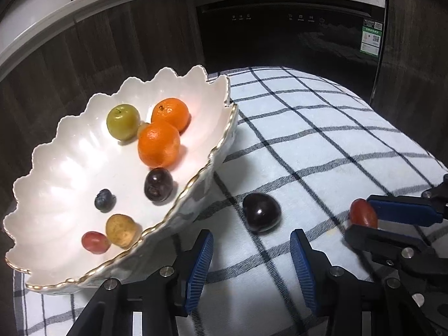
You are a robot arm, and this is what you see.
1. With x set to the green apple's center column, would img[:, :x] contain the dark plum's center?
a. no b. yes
a.
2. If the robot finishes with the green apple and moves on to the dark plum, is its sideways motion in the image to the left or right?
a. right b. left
a.
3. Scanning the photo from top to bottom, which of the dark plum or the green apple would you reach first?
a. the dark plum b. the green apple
b.
